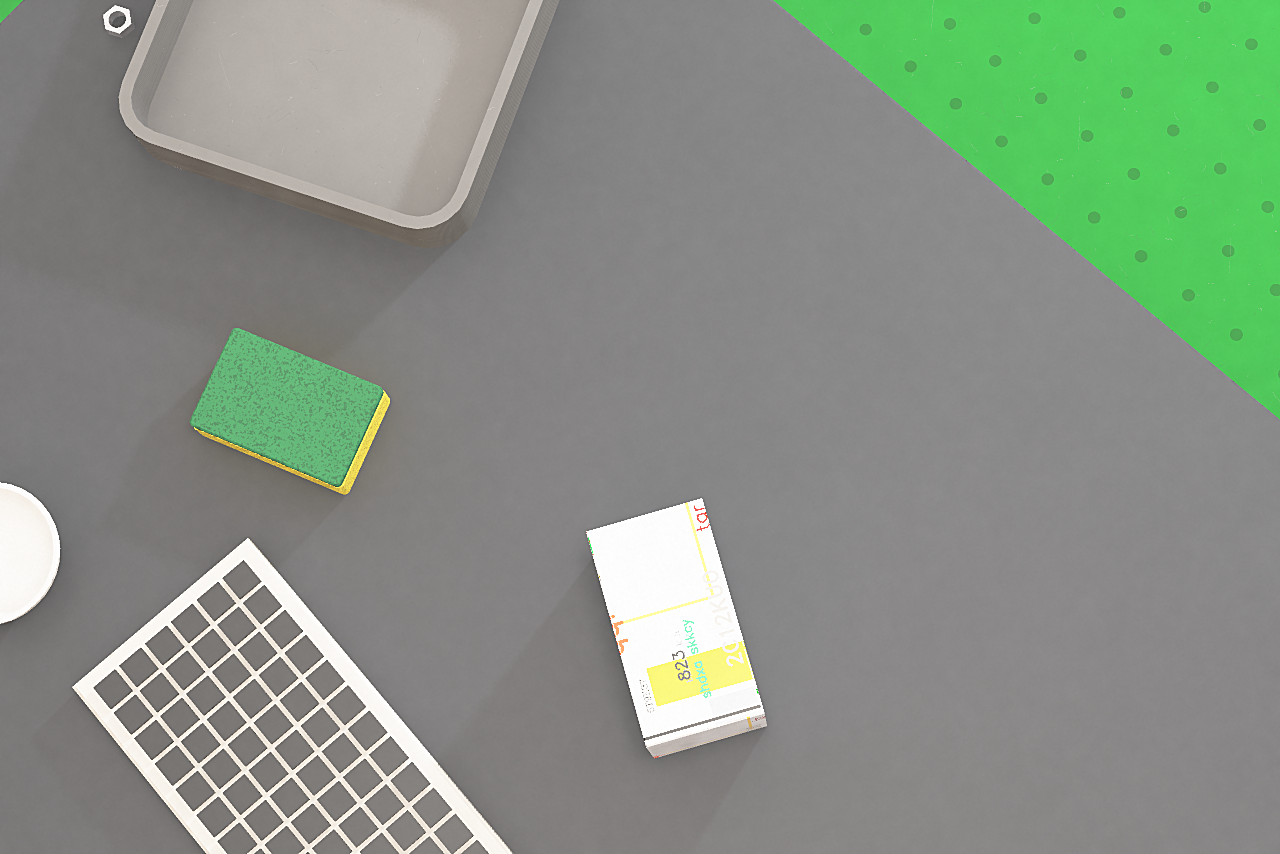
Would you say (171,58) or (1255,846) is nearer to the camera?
(1255,846)

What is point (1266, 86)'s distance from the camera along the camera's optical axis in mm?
2442

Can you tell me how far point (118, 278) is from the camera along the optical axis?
60.11 inches

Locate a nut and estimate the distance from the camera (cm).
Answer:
(115, 14), 155.8 cm

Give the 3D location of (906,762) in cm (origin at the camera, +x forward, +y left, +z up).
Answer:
(143.4, -14.9, -18.7)

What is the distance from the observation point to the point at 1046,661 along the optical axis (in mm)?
1441

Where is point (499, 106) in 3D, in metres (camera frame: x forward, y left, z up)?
(1.491, 0.081, 0.186)

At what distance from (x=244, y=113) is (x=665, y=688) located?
44.2cm

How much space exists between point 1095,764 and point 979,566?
127 millimetres

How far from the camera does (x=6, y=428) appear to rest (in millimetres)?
1512

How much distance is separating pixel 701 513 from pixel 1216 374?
0.31m

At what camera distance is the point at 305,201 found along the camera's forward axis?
4.937 ft

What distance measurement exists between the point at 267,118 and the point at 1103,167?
3.665ft

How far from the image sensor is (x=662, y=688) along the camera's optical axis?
1.38 m

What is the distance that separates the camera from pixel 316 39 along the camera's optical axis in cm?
154.7

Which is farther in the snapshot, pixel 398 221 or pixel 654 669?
pixel 398 221

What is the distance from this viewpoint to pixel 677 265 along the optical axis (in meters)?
1.50

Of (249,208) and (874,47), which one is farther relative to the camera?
(874,47)
